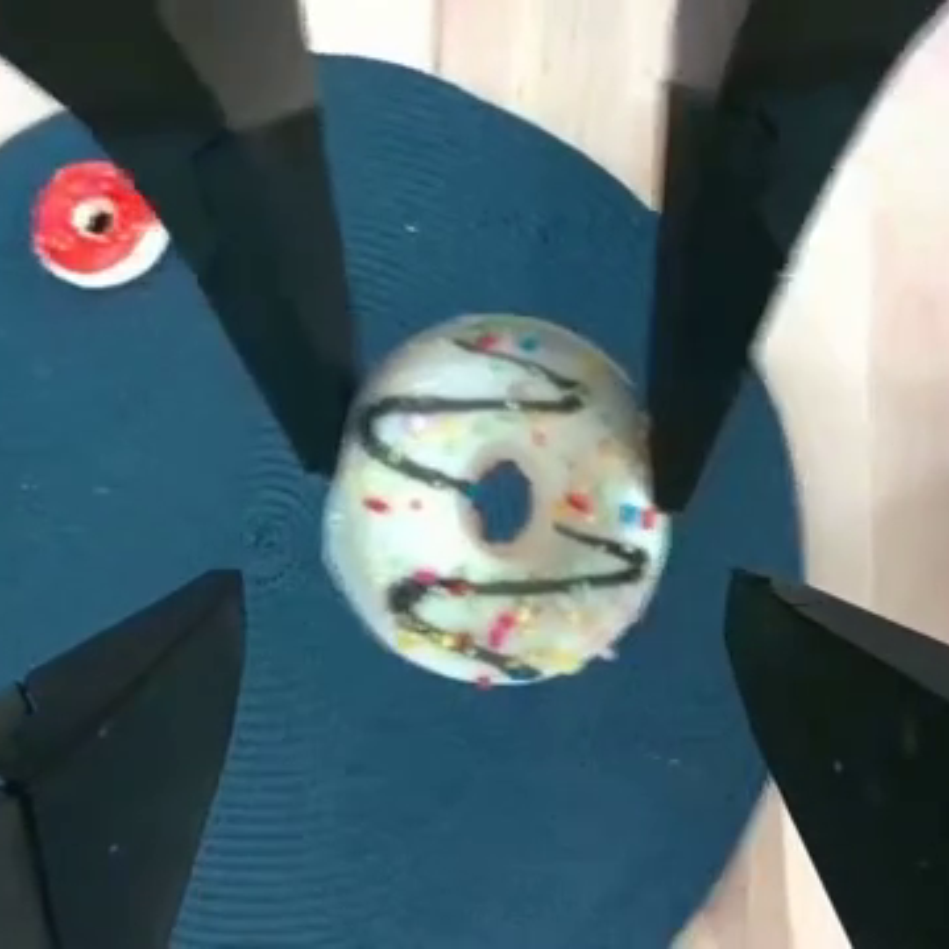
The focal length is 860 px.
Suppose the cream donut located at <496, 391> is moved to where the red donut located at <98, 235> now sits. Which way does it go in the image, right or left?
left
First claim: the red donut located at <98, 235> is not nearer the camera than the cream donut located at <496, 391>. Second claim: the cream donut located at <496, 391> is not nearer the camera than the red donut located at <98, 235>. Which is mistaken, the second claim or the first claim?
the second claim
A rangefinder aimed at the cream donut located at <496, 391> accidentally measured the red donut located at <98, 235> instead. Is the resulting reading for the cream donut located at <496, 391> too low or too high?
too high
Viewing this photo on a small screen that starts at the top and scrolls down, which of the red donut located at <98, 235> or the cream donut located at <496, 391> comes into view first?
the red donut
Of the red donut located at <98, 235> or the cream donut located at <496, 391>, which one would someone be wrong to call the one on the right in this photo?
the red donut
